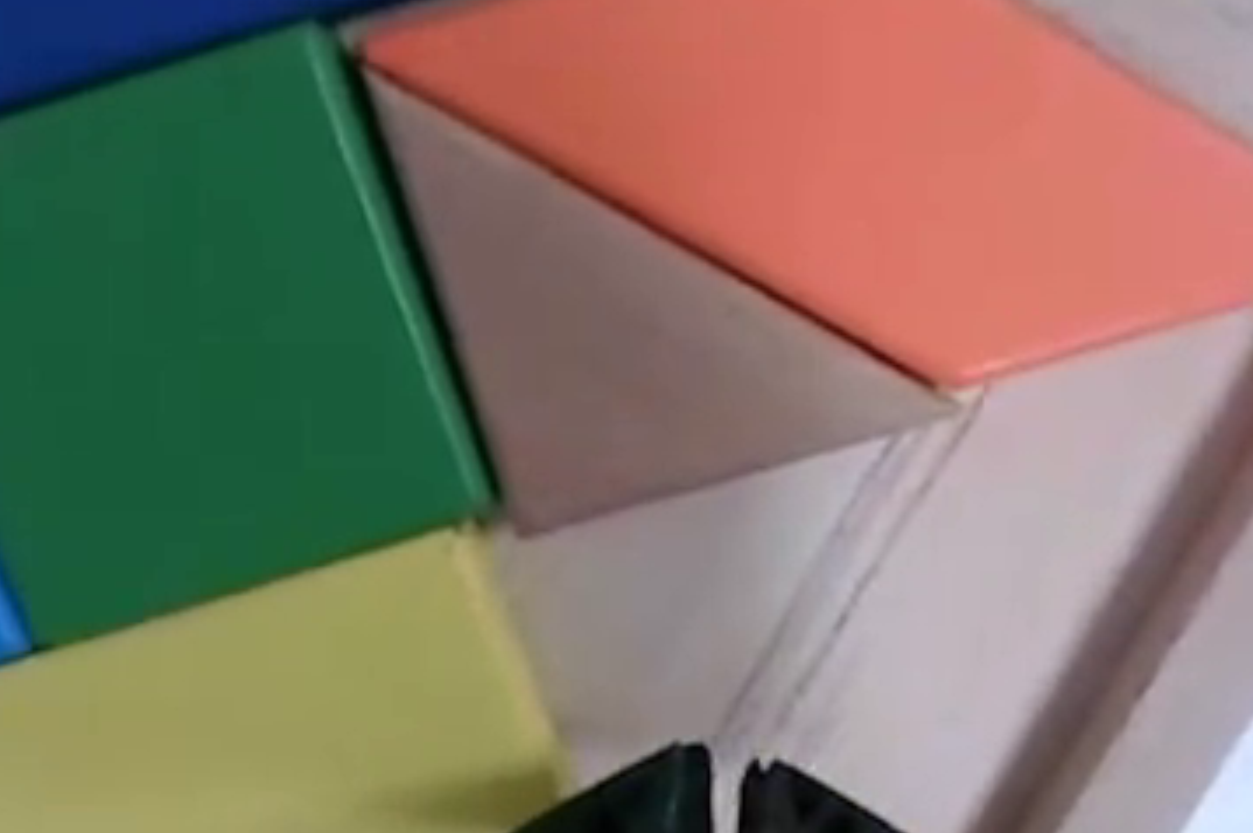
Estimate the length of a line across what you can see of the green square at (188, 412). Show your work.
Real span ≈ 3.6 cm
Edges: (83, 97), (246, 585)
Span in pixels = √((246 − 83)² + (585 − 97)²) = 515 px
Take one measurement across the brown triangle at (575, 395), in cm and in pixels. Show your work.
Real span ≈ 2.3 cm
Edges: (511, 510), (664, 238)
Span in pixels = √((664 − 511)² + (510 − 238)²) = 312 px
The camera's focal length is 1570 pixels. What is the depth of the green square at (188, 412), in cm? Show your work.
Depth = focal length × real span ÷ span in pixels = 1570 × 3.6 ÷ 515 = 11.0 cm
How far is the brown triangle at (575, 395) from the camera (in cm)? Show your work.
Depth = focal length × real span ÷ span in pixels = 1570 × 2.3 ÷ 312 = 11.6 cm
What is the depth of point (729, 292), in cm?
11.6
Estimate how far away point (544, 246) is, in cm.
11.5
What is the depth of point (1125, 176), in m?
0.116
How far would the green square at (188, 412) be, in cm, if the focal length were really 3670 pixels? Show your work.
Depth = focal length × real span ÷ span in pixels = 3670 × 3.6 ÷ 515 = 25.7 cm
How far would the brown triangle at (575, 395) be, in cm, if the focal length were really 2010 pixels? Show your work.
Depth = focal length × real span ÷ span in pixels = 2010 × 2.3 ÷ 312 = 14.8 cm
